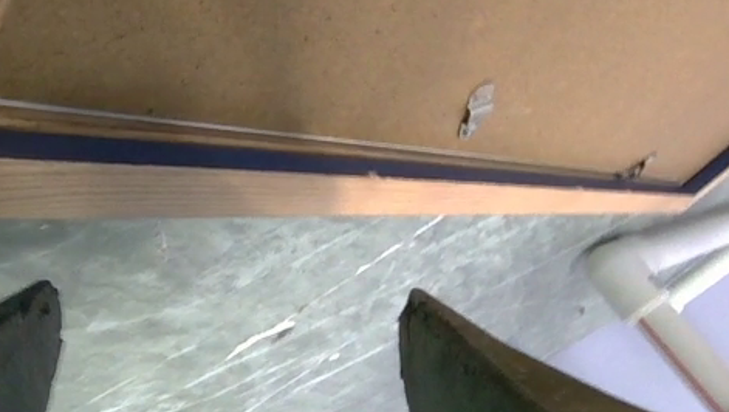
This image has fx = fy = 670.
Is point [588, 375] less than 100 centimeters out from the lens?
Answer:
yes
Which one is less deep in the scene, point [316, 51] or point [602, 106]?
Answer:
point [316, 51]
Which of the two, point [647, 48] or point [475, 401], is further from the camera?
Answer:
point [647, 48]
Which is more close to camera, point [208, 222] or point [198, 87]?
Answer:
point [198, 87]
